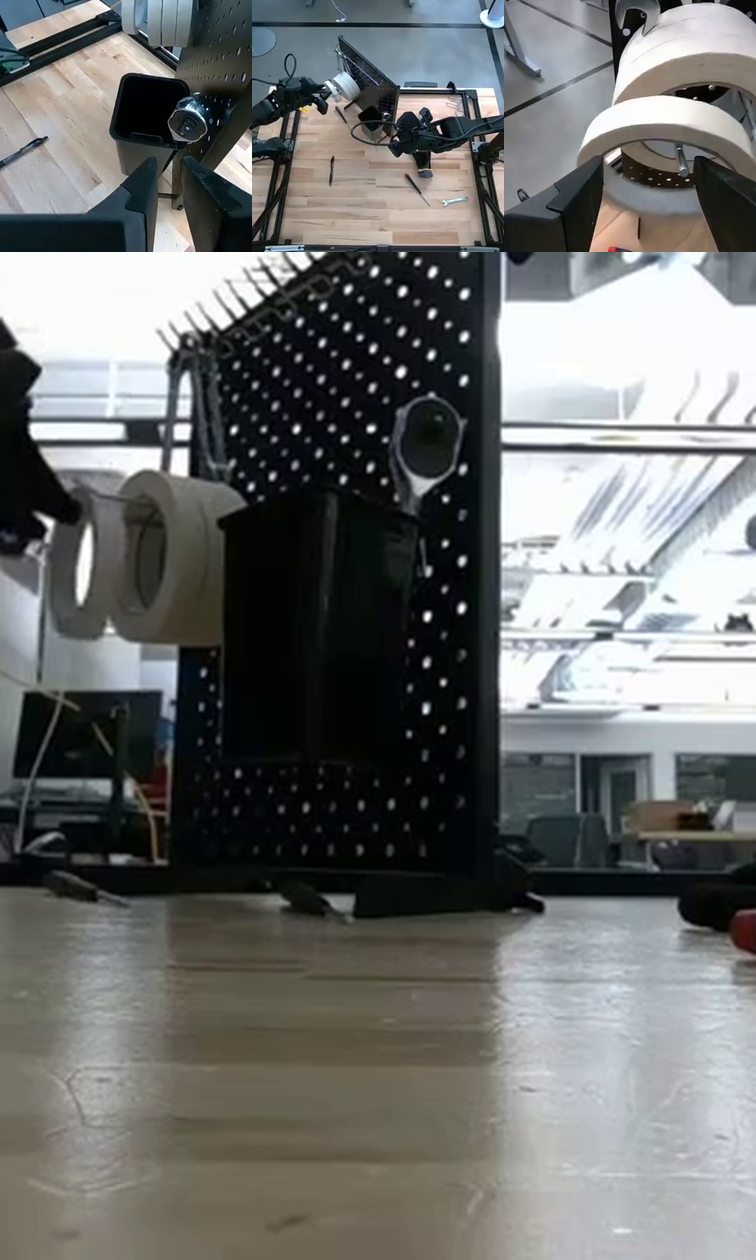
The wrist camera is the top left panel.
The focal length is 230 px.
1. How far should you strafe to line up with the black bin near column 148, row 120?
1.2 centimetres left
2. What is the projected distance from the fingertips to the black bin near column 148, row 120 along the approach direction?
approximately 25.0 centimetres
